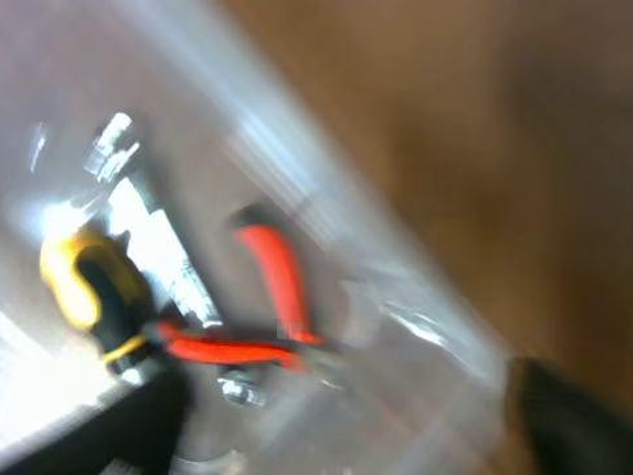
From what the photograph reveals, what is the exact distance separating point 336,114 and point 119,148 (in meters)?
0.120

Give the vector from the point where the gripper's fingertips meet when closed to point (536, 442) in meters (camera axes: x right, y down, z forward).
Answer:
(0.038, 0.008, -0.010)

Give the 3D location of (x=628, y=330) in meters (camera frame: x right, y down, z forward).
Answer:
(0.212, 0.063, 0.272)

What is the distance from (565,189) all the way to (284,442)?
235mm

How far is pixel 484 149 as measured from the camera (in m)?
0.256

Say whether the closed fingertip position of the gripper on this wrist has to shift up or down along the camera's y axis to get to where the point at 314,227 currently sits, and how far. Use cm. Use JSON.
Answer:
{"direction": "up", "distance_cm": 4.0}

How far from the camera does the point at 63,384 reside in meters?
0.243

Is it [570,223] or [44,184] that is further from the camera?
[570,223]

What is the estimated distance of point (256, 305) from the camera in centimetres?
24.9

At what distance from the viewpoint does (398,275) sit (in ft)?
0.838

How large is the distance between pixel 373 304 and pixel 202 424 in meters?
0.120

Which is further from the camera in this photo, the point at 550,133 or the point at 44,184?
the point at 550,133

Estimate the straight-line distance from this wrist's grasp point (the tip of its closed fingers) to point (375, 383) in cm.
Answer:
17.5

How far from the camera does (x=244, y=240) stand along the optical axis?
0.246m

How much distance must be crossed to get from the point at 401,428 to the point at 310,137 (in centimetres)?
18.5

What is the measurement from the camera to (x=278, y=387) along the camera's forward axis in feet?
0.830

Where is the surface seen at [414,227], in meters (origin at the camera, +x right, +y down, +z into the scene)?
(0.060, -0.006, 0.255)

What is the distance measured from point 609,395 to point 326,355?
0.198 m

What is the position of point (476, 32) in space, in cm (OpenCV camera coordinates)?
(9.8, -12.5, 25.1)

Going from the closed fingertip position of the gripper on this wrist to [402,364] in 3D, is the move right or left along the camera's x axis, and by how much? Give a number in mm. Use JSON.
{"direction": "right", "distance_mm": 45}

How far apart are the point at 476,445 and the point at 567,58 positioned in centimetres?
25.4

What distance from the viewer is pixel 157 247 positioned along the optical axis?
0.795 ft

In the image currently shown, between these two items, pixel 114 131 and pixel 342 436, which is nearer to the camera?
pixel 114 131

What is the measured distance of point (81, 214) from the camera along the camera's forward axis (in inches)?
9.37

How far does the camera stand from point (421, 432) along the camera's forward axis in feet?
0.864
